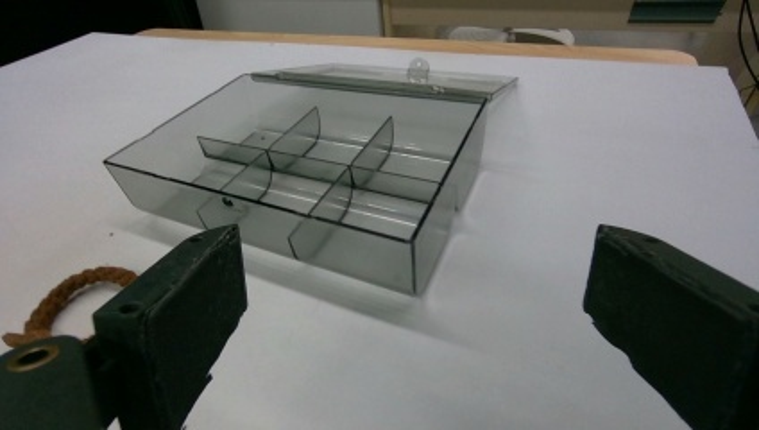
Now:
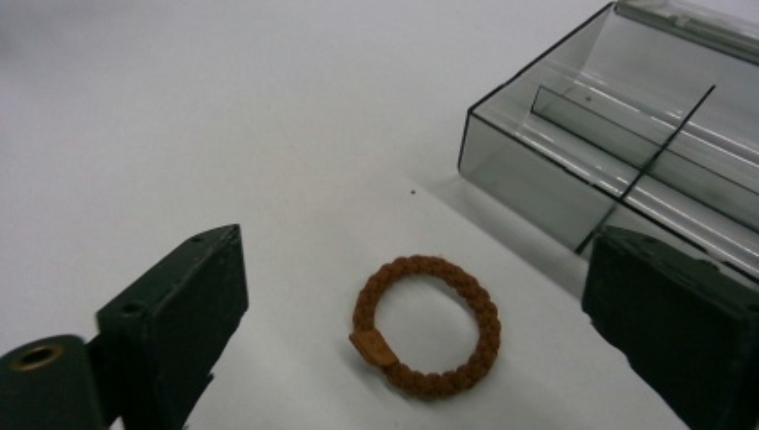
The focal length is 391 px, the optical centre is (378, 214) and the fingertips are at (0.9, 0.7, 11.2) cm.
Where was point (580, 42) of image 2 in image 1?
[225, 102]
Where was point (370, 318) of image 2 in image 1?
[41, 324]
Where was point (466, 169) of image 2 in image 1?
[149, 208]
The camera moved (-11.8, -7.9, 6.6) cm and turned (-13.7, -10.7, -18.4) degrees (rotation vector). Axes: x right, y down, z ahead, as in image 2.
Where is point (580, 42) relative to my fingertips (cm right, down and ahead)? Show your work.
Same point in image 1: (225, 102)
Lens distortion: small
With the camera's turn undone = (225, 102) rotated by (13.7, 10.7, 18.4) degrees = (351, -35)
Parallax in x = 351 - 580 = -229 px
Pixels from centre = 351 - 378 = -27 px
Depth = (focal length * move right - pixels from centre * move ahead) / parallax = (391 * (-11.8) - (-27) * 6.6) / (-229) = (-4613.8 - (-178.2)) / (-229) = -4435.6 / (-229) = 19.4 cm
Right of the camera: about 10.2 cm
Down from the camera: about -8.6 cm
From the fingertips = (right, down, depth) - fingertips = (10.2, -8.6, 19.4) - (0.9, 0.7, 11.2) = (9.3, -9.3, 8.2) cm
Between the fingers? no
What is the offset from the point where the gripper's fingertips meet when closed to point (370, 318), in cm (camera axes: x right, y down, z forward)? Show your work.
Same point in image 1: (41, 324)
Lens distortion: small
With the camera's turn undone = (41, 324) rotated by (13.7, 10.7, 18.4) degrees = (152, 136)
Parallax in x = 152 - 370 = -218 px
Pixels from centre = 152 - 378 = -226 px
Depth = (focal length * move right - pixels from centre * move ahead) / parallax = (391 * (-11.8) - (-226) * 6.6) / (-218) = (-4613.8 - (-1491.6)) / (-218) = -3122.2 / (-218) = 14.3 cm
Right of the camera = (x - centre x) * depth / focal length = (370 - 378) * 14.3 / 391 = -0.3 cm
Down from the camera = (y - centre y) * depth / focal length = (318 - 214) * 14.3 / 391 = 3.8 cm
From the fingertips = (right, down, depth) - fingertips = (-0.3, 3.8, 14.3) - (0.9, 0.7, 11.2) = (-1.2, 3.1, 3.1) cm
Between the fingers? no
